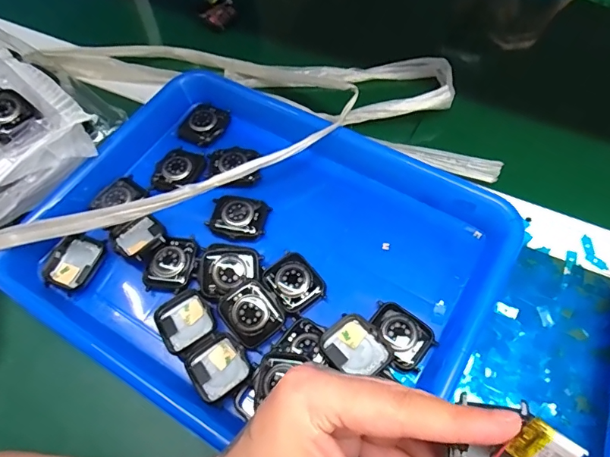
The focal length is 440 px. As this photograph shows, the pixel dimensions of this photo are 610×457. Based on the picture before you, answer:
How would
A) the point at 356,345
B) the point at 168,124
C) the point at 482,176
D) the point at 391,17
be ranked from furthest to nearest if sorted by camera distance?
the point at 391,17 > the point at 168,124 > the point at 482,176 > the point at 356,345

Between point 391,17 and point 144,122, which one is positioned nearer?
point 144,122

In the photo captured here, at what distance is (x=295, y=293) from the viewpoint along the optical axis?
317 mm

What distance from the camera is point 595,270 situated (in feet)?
1.050

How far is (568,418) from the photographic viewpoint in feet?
0.897

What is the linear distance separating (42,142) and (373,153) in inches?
10.13

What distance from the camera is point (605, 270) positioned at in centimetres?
31.9

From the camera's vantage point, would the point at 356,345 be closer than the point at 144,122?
Yes

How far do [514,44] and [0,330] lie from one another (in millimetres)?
874

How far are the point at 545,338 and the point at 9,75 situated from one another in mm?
458

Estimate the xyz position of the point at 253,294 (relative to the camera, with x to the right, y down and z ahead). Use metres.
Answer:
(-0.035, 0.047, 0.308)

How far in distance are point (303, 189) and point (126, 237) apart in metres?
0.149

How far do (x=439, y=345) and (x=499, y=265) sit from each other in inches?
2.78

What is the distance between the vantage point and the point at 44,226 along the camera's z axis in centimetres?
32.8

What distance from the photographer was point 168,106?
40.6 centimetres

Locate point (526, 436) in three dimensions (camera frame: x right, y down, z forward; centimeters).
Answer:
(8.5, 8.0, 16.2)

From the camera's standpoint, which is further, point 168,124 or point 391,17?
point 391,17

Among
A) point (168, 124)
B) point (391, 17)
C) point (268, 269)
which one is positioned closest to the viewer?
point (268, 269)

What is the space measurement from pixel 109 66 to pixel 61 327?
0.275m

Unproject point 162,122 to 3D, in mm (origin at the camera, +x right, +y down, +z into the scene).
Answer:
(-129, -96, 406)

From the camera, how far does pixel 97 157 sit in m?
0.372

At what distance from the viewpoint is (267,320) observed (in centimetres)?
30.5

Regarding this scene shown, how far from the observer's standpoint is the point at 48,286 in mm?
342
